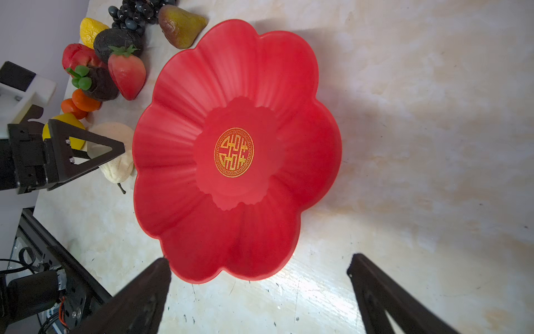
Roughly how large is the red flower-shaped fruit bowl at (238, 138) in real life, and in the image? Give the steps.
Real size ~ 24.2 cm
Edges: (180, 277), (288, 32)
Size in the image = sqrt((288 - 180)**2 + (277 - 32)**2) = 268 px
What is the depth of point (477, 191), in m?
0.142
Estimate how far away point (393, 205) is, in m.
0.163
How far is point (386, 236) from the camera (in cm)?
16.3
